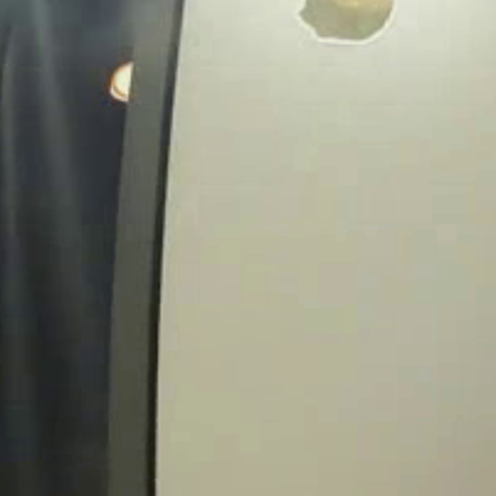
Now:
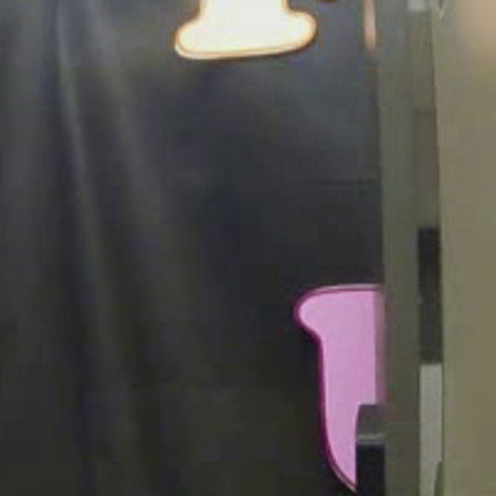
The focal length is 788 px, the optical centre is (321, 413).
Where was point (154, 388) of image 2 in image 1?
[62, 432]
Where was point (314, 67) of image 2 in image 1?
hidden
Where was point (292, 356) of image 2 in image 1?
hidden
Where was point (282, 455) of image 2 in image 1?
out of view
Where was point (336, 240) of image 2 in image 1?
hidden
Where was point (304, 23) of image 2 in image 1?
hidden
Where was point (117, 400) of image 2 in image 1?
[24, 442]
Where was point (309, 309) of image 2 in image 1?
hidden
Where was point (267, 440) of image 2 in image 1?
hidden
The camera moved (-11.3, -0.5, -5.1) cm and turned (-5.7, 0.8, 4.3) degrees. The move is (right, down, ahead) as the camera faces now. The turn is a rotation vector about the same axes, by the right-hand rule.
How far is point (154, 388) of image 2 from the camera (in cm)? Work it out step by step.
In image 1: (62, 432)
Lens distortion: too large to triangulate
Depth by eye ≈ 93.1 cm
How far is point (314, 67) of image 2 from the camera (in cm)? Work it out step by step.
In image 1: hidden, so can't triangulate
Depth by eye ≈ 86.9 cm
